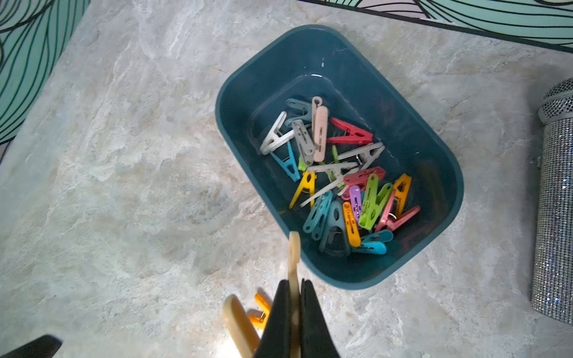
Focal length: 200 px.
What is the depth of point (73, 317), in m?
0.250
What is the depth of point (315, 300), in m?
0.078
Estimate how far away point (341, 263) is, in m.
0.210
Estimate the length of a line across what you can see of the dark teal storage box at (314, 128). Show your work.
Real size ≈ 24.8 cm
Edge pixels: (256, 55), (415, 254)
Apparent size = √((415 - 256)² + (254 - 55)²) = 255 px
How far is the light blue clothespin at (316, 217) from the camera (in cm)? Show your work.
Real size ≈ 4.6 cm
Edge pixels: (311, 234), (324, 194)
Apparent size = √((324 - 311)² + (234 - 194)²) = 42 px
Depth = focal length × real size / apparent size = 200 × 4.6 / 42 = 21.9 cm
